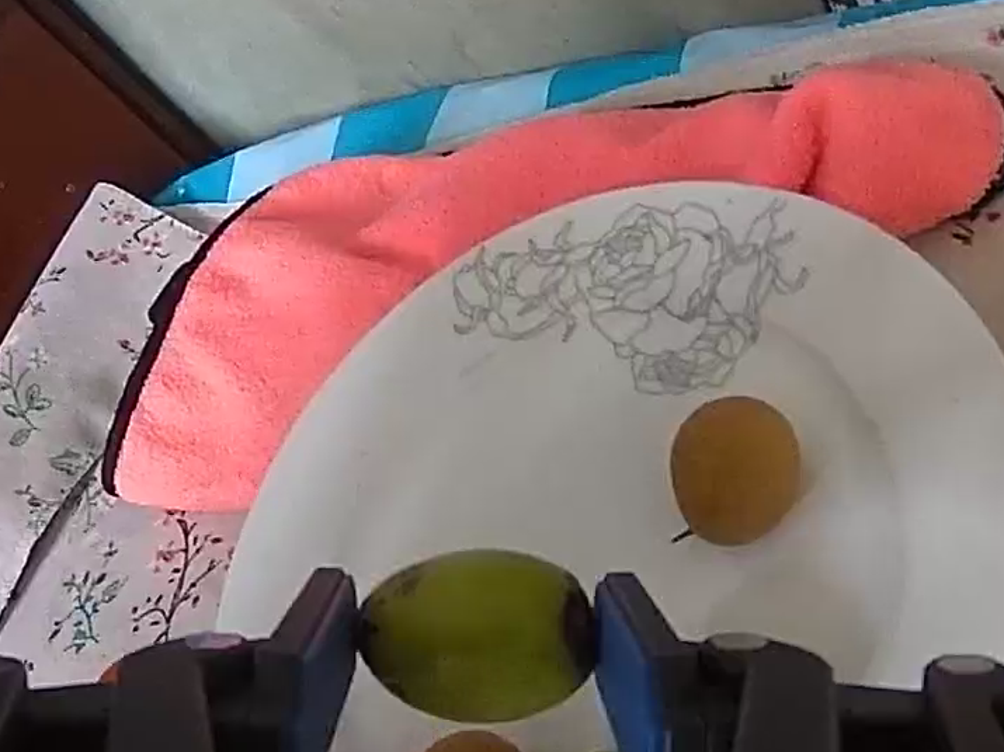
**Question:** Given the brown fruit near (736, 460), is the green fruit near (479, 637) left or right of it in the image?
**Answer:** Left.

**Question:** Determine whether the pink towel near (900, 143) must move left or right to become horizontally centred in the image.
**Answer:** Left.

**Question:** In the camera image, is the green fruit near (479, 637) up or down from the brown fruit near (736, 460)?
**Answer:** Down.

